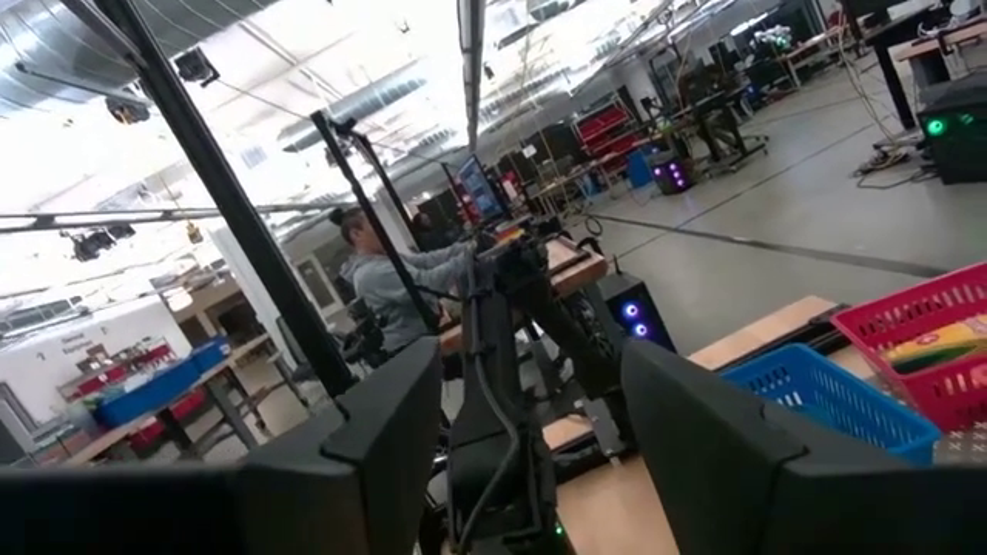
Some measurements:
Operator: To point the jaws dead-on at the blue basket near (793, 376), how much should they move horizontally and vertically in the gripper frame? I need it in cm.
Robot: right 24.1, then down 17.2
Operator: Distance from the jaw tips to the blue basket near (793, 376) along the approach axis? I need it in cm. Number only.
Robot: 26.5
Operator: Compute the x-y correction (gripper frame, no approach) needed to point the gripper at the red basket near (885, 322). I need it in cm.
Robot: right 31.6, then down 12.8
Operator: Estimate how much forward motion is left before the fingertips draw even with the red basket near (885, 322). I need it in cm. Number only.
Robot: 27.7
